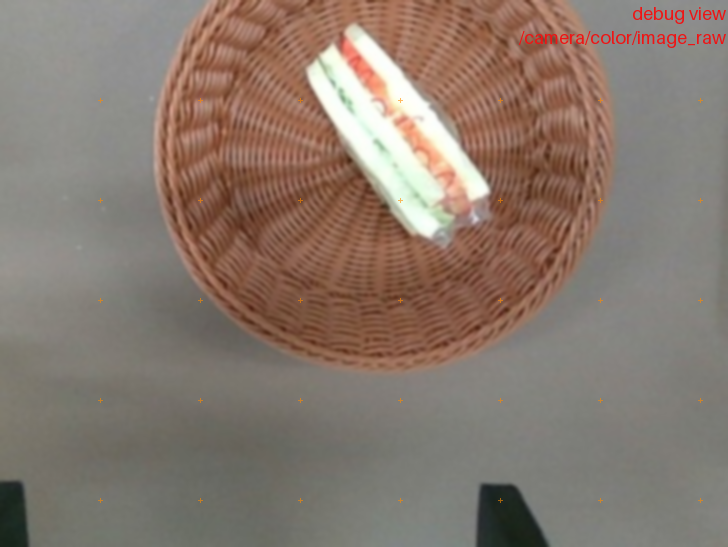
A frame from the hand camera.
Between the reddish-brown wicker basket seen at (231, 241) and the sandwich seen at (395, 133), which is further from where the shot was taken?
reddish-brown wicker basket
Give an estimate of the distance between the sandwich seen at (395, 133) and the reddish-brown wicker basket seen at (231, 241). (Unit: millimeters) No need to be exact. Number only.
157
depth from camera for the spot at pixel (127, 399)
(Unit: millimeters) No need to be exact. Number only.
597
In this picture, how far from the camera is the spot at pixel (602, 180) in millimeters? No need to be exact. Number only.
500
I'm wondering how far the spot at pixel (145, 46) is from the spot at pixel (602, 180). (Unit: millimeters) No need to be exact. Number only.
318
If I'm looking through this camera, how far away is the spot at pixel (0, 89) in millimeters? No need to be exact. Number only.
517
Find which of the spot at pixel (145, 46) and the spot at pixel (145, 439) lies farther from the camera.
spot at pixel (145, 439)
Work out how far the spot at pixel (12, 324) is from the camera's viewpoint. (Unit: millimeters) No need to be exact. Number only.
574
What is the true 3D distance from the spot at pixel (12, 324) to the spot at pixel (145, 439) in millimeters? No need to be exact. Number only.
138
